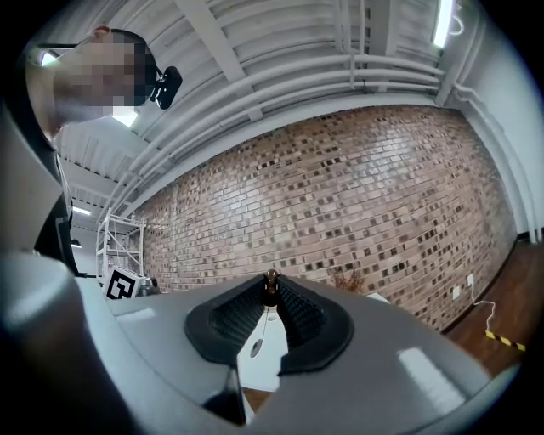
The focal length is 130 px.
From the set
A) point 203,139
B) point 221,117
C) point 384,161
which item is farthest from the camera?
point 203,139

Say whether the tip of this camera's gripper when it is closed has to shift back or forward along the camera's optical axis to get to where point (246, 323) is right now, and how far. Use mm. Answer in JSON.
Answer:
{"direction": "back", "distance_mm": 30}

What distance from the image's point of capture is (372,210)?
30.54 inches

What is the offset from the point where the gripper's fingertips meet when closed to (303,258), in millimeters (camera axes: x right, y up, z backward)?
(214, -255, -733)

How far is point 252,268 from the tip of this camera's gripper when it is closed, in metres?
0.91

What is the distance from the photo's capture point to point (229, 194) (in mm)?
1151

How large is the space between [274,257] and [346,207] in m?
0.62

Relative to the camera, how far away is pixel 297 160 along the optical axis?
40.91 inches

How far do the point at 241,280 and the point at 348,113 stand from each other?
5.367 feet

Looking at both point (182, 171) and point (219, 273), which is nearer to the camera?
point (219, 273)

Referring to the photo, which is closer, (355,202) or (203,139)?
(355,202)

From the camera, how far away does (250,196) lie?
3.541ft

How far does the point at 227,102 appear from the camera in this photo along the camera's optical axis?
1.13m

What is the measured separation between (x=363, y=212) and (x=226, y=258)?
43.58 inches

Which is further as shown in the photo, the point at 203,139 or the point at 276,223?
the point at 203,139

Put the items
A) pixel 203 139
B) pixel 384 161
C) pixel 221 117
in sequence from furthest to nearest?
pixel 203 139, pixel 221 117, pixel 384 161

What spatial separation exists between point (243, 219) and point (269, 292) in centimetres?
97.3

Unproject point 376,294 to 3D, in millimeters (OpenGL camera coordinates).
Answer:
(661, -517, -610)

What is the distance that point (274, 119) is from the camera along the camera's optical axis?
4.085 ft

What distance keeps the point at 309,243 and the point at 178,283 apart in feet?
4.62

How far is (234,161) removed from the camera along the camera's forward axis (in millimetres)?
1246

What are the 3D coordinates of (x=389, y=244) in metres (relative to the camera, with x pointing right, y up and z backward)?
(0.789, -0.208, -0.688)

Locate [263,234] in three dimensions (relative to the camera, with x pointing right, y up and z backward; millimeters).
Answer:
(-80, -155, -966)

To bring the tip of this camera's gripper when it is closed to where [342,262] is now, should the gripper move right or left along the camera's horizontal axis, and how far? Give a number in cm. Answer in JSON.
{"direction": "right", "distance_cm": 45.9}

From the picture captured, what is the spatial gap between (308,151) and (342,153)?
11.32 inches

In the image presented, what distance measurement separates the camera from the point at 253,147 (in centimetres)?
121.9

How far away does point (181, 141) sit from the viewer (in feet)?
4.01
